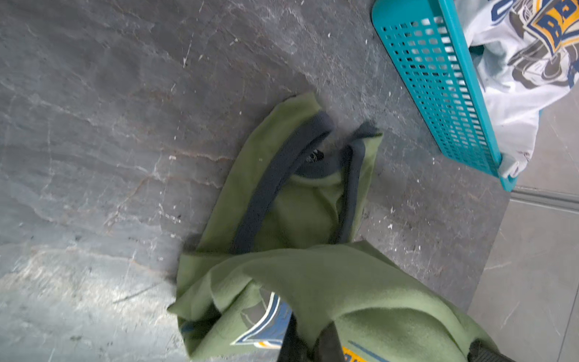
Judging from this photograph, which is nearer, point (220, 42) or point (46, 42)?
point (46, 42)

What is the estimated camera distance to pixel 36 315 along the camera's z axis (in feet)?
0.566

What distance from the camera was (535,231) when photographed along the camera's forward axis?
63.9 centimetres

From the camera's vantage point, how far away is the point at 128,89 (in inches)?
7.18

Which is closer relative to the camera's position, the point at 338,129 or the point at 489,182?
the point at 338,129

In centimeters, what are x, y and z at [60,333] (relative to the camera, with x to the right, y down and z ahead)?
(-15.4, 9.7, 17.9)

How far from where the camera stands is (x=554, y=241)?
0.605m

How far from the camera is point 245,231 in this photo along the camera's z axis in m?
0.224

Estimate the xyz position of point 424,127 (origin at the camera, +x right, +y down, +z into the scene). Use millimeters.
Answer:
(217, -80, 378)

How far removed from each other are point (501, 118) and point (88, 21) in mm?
487

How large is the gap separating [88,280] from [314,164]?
7.91 inches

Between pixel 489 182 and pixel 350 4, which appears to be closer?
pixel 350 4

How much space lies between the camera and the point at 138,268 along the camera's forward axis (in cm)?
19.8

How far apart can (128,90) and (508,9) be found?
15.09 inches

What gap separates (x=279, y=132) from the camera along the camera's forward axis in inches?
8.79

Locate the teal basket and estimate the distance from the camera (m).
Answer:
(432, 72), 0.269 m

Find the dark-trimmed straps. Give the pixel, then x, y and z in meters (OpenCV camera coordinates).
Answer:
(284,174), at (-0.004, -0.005, 0.226)

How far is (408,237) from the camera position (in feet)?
1.296

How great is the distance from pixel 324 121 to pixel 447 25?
0.420ft
